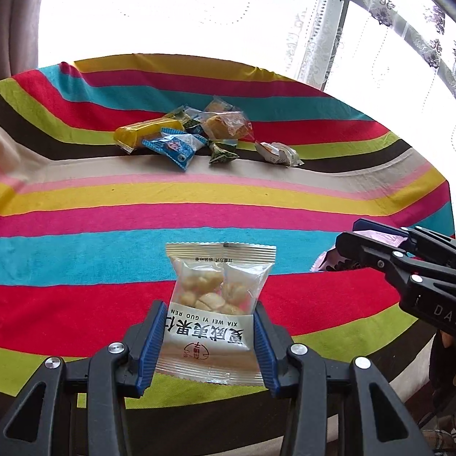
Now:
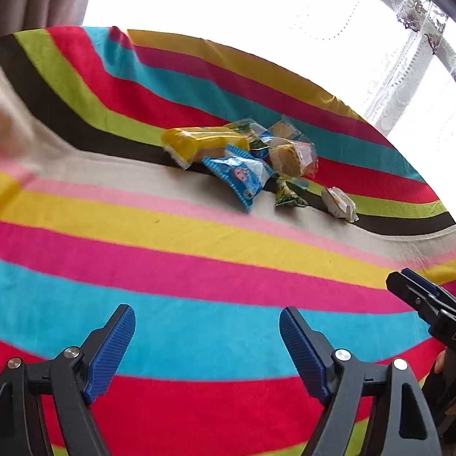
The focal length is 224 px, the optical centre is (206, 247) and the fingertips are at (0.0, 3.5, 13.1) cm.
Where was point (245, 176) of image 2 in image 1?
[177, 146]
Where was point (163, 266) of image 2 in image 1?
[116, 214]
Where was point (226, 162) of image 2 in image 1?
[161, 140]
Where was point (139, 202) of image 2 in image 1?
[99, 181]
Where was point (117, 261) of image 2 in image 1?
[85, 217]
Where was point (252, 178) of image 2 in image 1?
[184, 146]
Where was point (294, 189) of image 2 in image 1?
[225, 147]
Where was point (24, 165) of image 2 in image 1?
[15, 176]
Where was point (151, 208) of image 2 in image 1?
[108, 183]
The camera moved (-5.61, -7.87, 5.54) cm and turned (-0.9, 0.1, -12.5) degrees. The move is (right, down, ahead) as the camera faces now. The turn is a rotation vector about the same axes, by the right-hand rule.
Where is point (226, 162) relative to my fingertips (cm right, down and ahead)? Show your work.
Same point in image 1: (161, 140)
Lens distortion: too large to triangulate
Depth by eye ≈ 25.0 cm
Right of the camera ≈ 2.4 cm
Down from the camera ≈ -10.0 cm
Offset = (right, down, depth) − fingertips = (2.4, -10.0, 25.0) − (0.0, 3.5, 13.1) = (2.4, -13.5, 11.9) cm
Between the fingers? no
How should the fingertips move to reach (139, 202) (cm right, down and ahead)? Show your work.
Same point in image 1: (99, 181)
Lens distortion: too large to triangulate
Depth by eye ≈ 21.8 cm
Right of the camera ≈ -6.8 cm
Down from the camera ≈ -4.5 cm
Offset = (right, down, depth) − fingertips = (-6.8, -4.5, 21.8) − (0.0, 3.5, 13.1) = (-6.8, -8.0, 8.7) cm
Between the fingers? no
